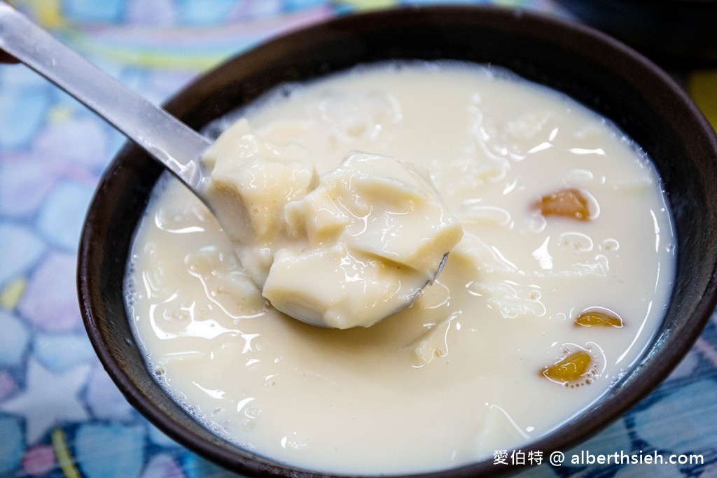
Q: Give the depth of the candied peanut @ x=569, y=367 relative to the camera.
A: 9.2 inches.
